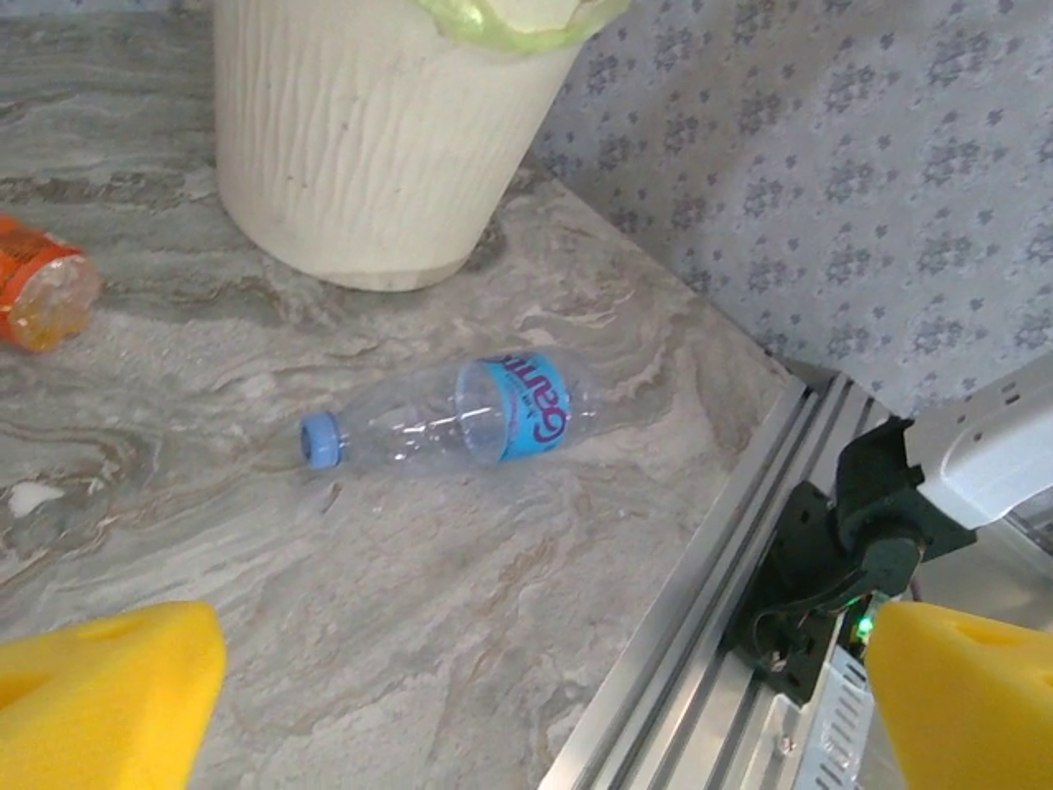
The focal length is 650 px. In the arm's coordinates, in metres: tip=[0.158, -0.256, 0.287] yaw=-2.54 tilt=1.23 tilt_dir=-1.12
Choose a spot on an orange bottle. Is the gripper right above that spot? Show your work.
Orange bottle: at (41, 288)
Where the gripper would land: below the image
Gap right in the image ≈ -0.200 m
Gap up in the image ≈ 0.233 m
Image right, in the arm's axes = (cos(yaw), sin(yaw)) = (cos(-2.54), sin(-2.54)) = (-0.824, -0.566)
Image up, in the arm's axes = (-sin(yaw), cos(yaw)) = (0.566, -0.824)
Move = gap right × image right + gap up × image up = -0.200 × (-0.824, -0.566) + 0.233 × (0.566, -0.824) = (0.297, -0.079) m
New position = tip + move = (0.158, -0.256) + (0.297, -0.079) = (0.455, -0.335) m
Length of the move = √(0.297² + (-0.079)²) = 0.307 m
Lined up (within 0.02 m)? 0.307 ≥ 0.02, so no
